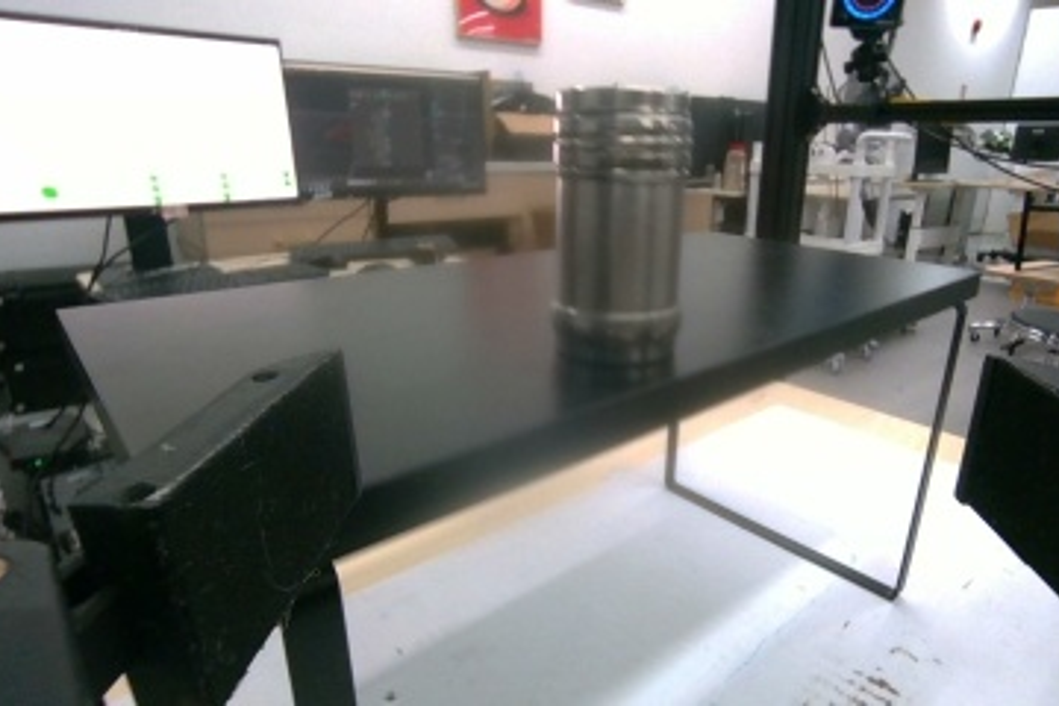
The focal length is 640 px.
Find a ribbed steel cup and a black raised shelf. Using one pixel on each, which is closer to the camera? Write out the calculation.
Ribbed steel cup: at (622, 222), depth ≈ 18.2 cm
Black raised shelf: at (410, 354), depth ≈ 20.5 cm
Compare the depths: 18.2 < 20.5
Answer: ribbed steel cup
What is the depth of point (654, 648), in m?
0.376
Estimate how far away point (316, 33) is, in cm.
256.7
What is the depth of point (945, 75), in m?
4.857
